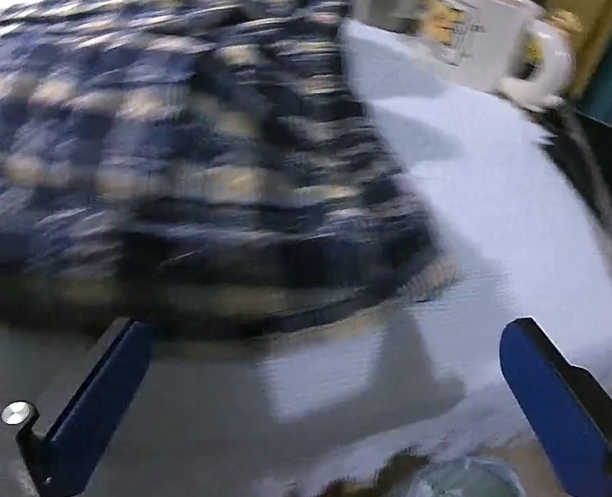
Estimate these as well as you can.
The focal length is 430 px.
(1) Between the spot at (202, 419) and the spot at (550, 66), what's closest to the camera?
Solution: the spot at (202, 419)
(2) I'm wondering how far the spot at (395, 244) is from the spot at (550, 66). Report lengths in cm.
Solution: 22.7 centimeters
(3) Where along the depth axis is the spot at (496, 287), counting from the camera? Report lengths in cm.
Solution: 17.3 centimeters
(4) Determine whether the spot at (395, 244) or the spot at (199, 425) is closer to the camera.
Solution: the spot at (199, 425)
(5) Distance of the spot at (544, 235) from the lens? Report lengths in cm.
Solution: 20.1 centimeters
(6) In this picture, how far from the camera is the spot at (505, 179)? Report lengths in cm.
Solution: 23.0 centimeters
